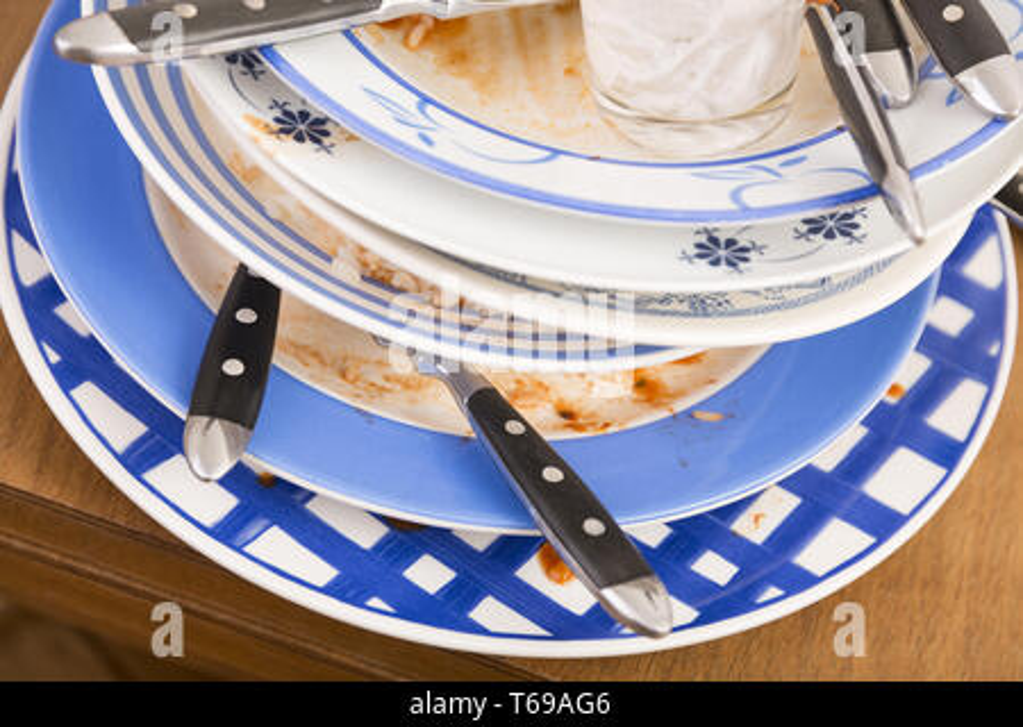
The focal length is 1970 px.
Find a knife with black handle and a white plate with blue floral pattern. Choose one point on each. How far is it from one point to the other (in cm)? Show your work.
Knife with black handle: pixel (558, 500), depth ≈ 54.1 cm
White plate with blue floral pattern: pixel (592, 301), depth ≈ 52.6 cm
Offset in the image plane ≈ 5.5 cm
Depth offset = 54.1 - 52.6 = 1.5 cm
Distance = √(offset in the image plane² + depth offset²) = √(5.5² + 1.5²) = 5.7 cm
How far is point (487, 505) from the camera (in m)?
0.56
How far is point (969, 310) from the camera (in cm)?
65.2
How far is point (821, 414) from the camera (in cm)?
58.8
